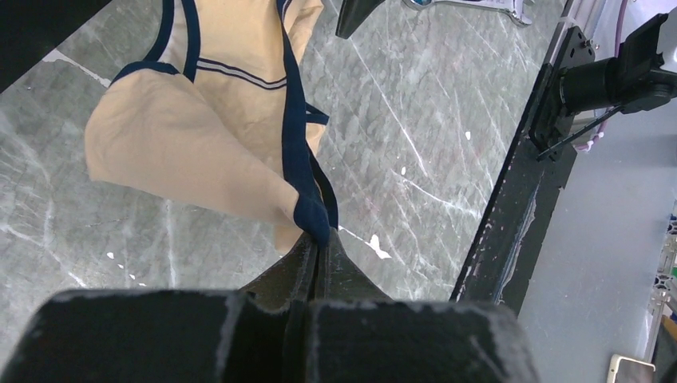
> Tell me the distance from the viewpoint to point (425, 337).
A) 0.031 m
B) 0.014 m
A)
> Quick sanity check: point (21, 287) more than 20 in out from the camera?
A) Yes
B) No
B)
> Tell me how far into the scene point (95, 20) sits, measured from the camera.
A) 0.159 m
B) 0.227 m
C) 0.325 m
B)
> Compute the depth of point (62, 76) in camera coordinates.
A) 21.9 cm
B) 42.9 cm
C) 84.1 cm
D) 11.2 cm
A)
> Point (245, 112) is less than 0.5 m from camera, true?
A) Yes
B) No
A)
